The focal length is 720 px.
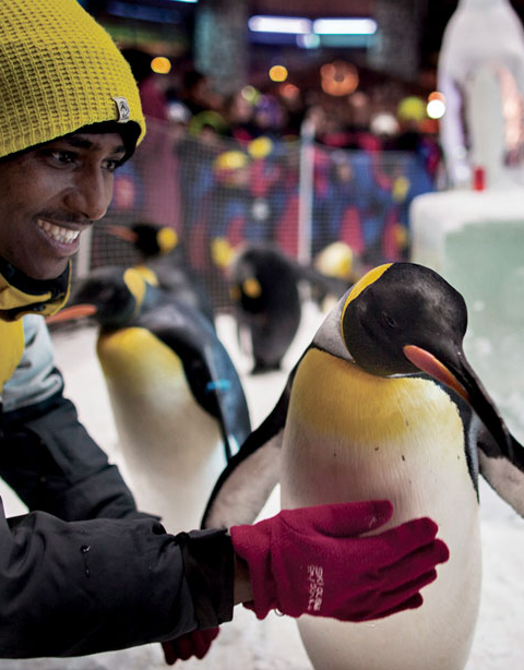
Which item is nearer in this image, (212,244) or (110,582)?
(110,582)

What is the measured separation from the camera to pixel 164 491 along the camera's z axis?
1338 mm

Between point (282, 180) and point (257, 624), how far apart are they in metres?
3.73

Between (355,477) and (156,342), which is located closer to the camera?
(355,477)

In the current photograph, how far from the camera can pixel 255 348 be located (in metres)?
2.70

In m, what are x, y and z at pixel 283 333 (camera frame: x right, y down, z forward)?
(0.08, -0.01, 2.73)

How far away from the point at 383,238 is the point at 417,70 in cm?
434

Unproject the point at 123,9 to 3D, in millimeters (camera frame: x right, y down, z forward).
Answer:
(-1316, -3105, 6825)

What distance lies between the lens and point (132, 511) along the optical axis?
930 mm

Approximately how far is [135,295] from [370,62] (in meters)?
8.09

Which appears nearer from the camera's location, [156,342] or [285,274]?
[156,342]

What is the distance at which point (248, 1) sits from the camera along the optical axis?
7981mm

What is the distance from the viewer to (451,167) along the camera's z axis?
91.8 inches

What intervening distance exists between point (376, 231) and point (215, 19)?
381cm

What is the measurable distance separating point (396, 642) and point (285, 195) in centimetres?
392

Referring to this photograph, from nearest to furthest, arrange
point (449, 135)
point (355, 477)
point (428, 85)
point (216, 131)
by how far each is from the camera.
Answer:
point (355, 477) → point (449, 135) → point (216, 131) → point (428, 85)

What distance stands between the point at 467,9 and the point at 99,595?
6.79ft

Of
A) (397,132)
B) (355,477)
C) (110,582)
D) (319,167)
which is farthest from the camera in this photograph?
(397,132)

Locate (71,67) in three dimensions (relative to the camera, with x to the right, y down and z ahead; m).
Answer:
(-0.18, -0.26, 0.68)

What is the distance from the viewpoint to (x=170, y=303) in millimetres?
1419

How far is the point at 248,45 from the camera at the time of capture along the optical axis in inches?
310

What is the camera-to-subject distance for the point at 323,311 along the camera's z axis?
277 cm

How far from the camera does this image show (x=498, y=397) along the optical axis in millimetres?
1361
